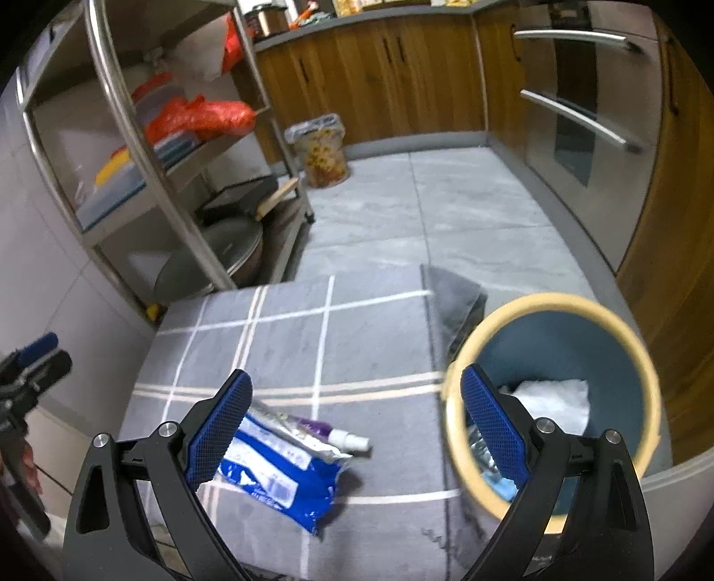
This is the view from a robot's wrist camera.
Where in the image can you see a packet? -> 277,473
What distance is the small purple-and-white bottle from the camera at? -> 23.8 centimeters
